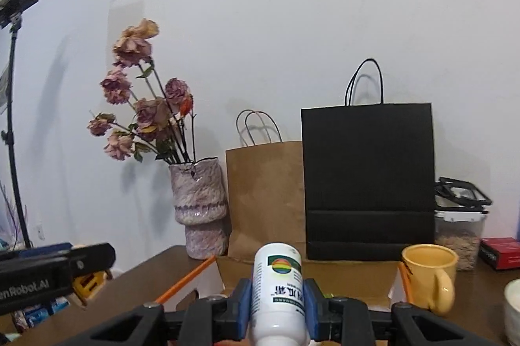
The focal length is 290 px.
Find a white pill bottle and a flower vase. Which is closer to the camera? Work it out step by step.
White pill bottle: pixel (277, 310), depth: about 12.0 cm
Flower vase: pixel (201, 207), depth: about 67.2 cm
Compare the depths: 12.0 < 67.2
Closer to the camera: white pill bottle
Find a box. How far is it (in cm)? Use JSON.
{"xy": [507, 253], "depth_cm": 45.4}
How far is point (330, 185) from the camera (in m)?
0.554
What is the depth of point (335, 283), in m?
0.474
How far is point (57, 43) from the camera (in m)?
0.902
